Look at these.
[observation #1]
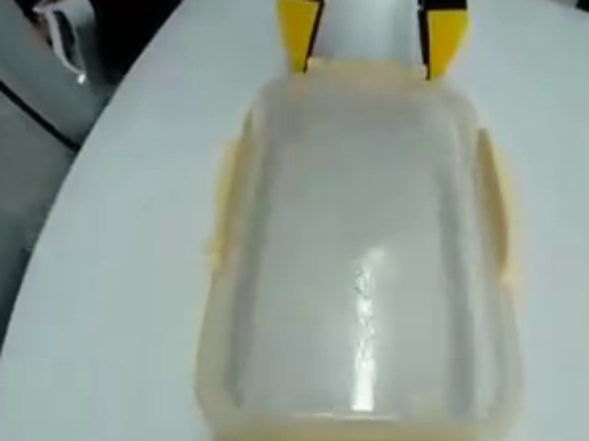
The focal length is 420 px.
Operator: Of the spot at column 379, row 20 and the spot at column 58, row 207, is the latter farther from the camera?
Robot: no
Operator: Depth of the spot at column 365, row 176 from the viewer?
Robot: approximately 17.7 centimetres
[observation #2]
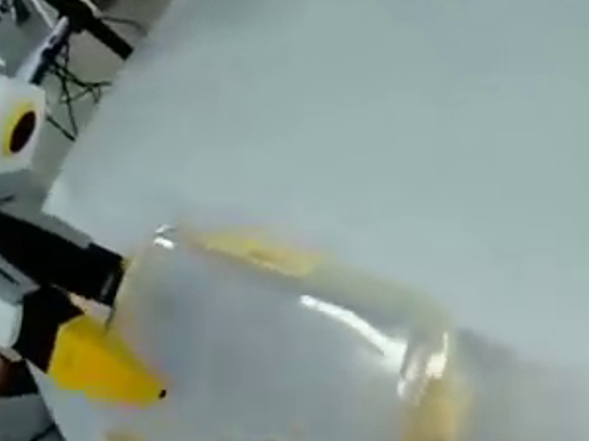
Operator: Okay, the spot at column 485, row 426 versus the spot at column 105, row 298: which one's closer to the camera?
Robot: the spot at column 485, row 426
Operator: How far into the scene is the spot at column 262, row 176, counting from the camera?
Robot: approximately 30.3 centimetres
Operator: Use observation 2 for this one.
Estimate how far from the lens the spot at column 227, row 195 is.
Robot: approximately 31.7 centimetres
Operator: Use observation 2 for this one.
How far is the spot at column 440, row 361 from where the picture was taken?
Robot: approximately 17.2 centimetres
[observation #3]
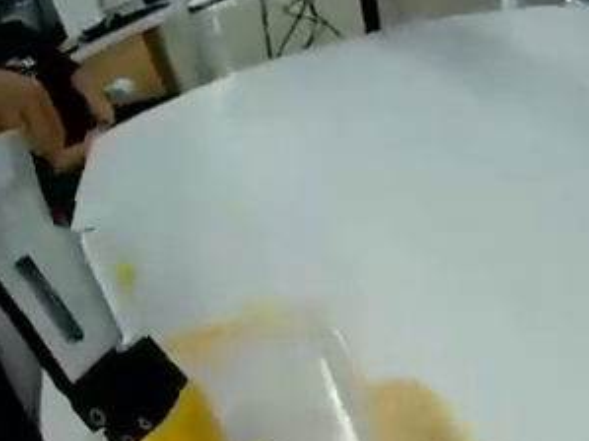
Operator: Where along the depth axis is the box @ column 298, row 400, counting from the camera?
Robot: approximately 21.9 centimetres
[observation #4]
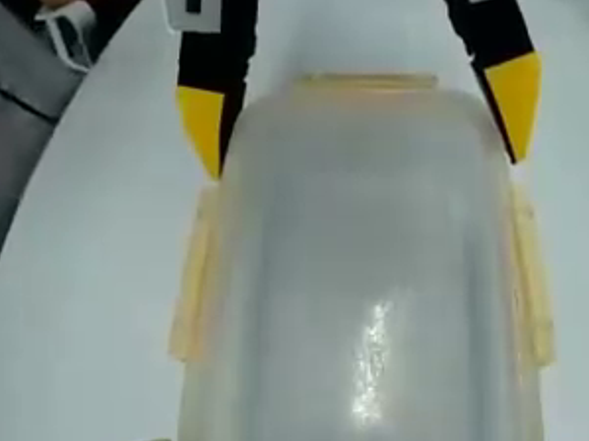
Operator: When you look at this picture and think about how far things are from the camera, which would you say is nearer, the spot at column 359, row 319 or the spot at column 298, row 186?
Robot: the spot at column 359, row 319
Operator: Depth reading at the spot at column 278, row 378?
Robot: approximately 14.3 centimetres
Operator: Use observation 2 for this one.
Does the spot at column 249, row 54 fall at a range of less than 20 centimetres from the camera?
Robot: no
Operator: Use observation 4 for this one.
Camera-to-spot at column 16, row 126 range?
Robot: approximately 30.9 centimetres
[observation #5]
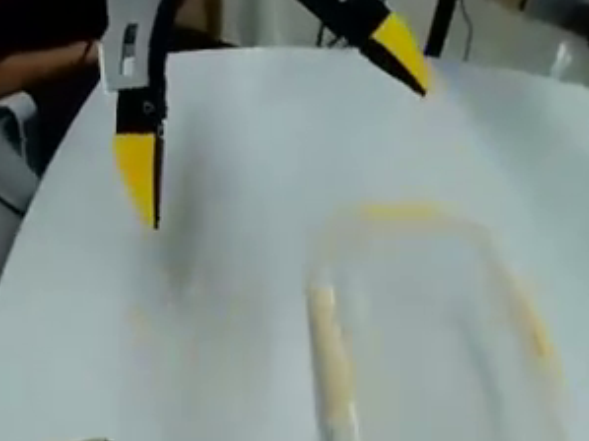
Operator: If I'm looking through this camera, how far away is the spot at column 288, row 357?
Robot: approximately 25.2 centimetres
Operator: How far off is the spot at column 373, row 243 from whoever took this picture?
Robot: approximately 32.1 centimetres
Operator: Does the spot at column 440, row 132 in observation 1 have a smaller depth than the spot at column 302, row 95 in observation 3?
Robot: yes
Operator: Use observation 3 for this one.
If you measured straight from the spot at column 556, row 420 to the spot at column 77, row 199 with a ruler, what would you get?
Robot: approximately 54.2 centimetres
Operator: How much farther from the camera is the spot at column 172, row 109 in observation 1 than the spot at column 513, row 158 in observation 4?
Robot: 13.2 centimetres
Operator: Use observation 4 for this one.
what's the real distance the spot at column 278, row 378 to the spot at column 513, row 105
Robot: approximately 12.8 centimetres
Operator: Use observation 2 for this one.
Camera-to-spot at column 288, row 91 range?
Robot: approximately 33.5 centimetres
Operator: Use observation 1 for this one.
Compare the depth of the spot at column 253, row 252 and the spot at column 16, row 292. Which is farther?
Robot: the spot at column 16, row 292
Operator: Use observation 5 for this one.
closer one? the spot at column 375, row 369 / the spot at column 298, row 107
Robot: the spot at column 375, row 369
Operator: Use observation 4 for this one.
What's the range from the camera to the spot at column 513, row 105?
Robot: approximately 12.7 centimetres
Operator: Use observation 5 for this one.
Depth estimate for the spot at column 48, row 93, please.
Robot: approximately 72.2 centimetres
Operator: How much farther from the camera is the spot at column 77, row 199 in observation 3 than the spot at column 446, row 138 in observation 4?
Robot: 30.9 centimetres
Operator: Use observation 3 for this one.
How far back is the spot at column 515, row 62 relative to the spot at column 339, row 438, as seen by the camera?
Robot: approximately 28.2 centimetres
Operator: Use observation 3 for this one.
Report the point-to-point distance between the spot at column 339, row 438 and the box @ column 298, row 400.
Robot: approximately 3.3 centimetres
